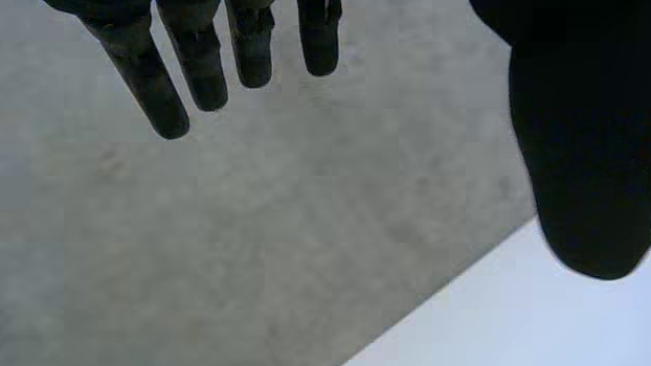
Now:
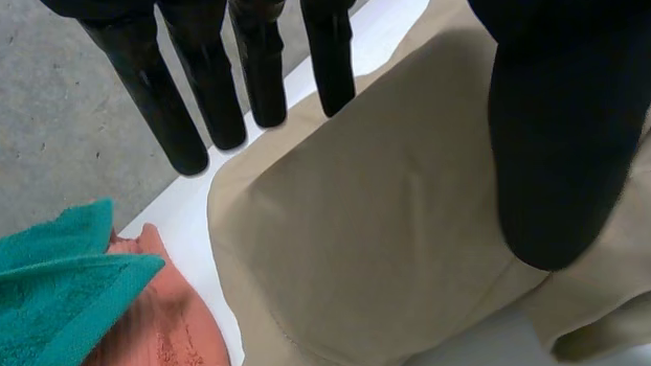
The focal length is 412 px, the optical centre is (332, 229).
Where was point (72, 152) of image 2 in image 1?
[251, 328]
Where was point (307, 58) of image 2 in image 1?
[492, 250]
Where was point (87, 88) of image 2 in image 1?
[279, 269]
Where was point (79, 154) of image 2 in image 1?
[256, 331]
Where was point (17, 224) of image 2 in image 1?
out of view
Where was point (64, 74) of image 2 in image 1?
[262, 256]
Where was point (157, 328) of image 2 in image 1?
out of view
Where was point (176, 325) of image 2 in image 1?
out of view
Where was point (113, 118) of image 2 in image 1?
[295, 299]
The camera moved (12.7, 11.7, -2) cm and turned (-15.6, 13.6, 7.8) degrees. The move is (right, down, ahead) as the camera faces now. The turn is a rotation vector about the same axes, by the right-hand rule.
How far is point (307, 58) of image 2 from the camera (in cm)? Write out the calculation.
In image 1: (492, 250)
Lens distortion: small
Without the rotation = (492, 250) rotated by (15.6, -13.6, -7.8) degrees = (384, 123)
Parallax in x = 384 - 307 = 77 px
Pixels from centre = 384 - 332 = 52 px
Depth = (focal length * move right - pixels from centre * move ahead) / parallax = (412 * 12.7 - 52 * (-2)) / 77 = (5232.4 - (-104)) / 77 = 5336.4 / 77 = 69.3 cm
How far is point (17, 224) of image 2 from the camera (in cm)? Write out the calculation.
In image 1: out of view, so can't triangulate
Estimated depth ~ 56.4 cm
